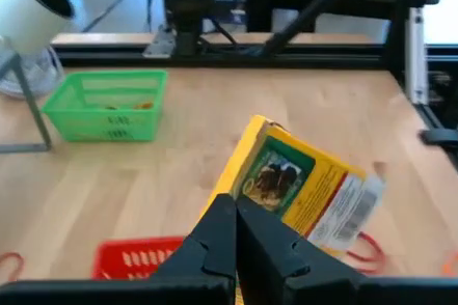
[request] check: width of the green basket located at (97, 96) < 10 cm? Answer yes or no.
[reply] No
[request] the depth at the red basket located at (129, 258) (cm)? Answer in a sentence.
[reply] From the lens, the red basket located at (129, 258) is about 26.3 cm away.
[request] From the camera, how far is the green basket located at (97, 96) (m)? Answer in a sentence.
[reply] In camera coordinates, the green basket located at (97, 96) has a depth of 0.524 m.
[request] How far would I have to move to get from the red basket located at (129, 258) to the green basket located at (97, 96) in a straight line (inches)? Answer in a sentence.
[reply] The distance separating the red basket located at (129, 258) and the green basket located at (97, 96) is roughly 12.9 in.
